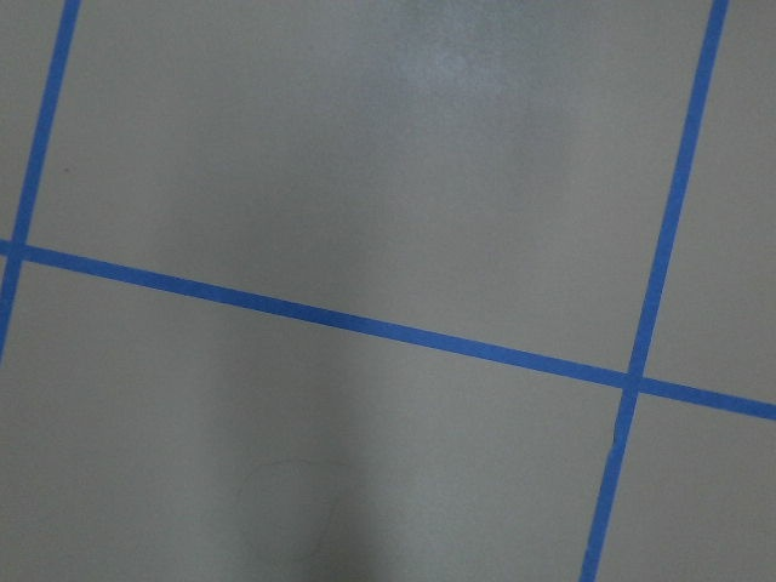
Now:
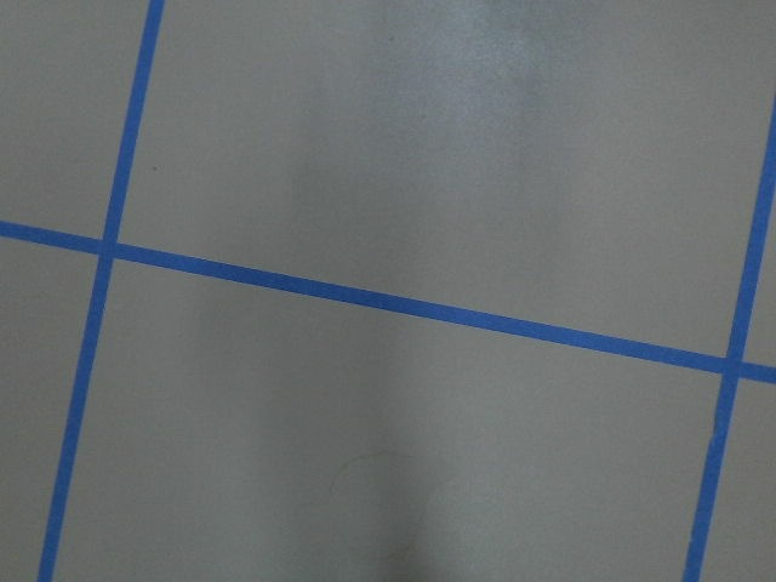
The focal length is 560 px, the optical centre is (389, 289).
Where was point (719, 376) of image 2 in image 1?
[620, 390]
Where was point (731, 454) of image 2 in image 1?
[629, 465]
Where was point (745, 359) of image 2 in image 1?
[645, 374]
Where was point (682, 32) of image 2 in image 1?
[597, 52]
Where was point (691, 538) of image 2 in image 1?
[588, 545]
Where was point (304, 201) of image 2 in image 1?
[220, 208]
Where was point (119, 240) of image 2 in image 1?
[29, 242]
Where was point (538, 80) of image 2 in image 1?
[456, 95]
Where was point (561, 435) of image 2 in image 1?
[468, 445]
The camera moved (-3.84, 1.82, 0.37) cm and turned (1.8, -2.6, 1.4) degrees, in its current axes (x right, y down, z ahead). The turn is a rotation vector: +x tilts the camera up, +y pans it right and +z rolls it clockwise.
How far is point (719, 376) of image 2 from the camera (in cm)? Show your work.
In image 1: (620, 390)
Lens distortion: small
With the camera's turn undone = (620, 390) rotated by (-1.8, 2.6, -1.4) degrees = (655, 404)
Shift in x = 655 - 719 = -64 px
Pixels from centre = 655 - 389 = 266 px
Depth = (focal length * move right - pixels from centre * move ahead) / shift = (560 * (-3.84) - 266 * 0.37) / (-64) = (-2150.4 - 98.42) / (-64) = -2248.82 / (-64) = 35.1 cm
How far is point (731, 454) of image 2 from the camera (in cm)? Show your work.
In image 1: (629, 465)
Lens distortion: small
With the camera's turn undone = (629, 465) rotated by (-1.8, 2.6, -1.4) degrees = (667, 482)
Shift in x = 667 - 731 = -64 px
Pixels from centre = 667 - 389 = 278 px
Depth = (focal length * move right - pixels from centre * move ahead) / shift = (560 * (-3.84) - 278 * 0.37) / (-64) = (-2150.4 - 102.86) / (-64) = -2253.26 / (-64) = 35.2 cm
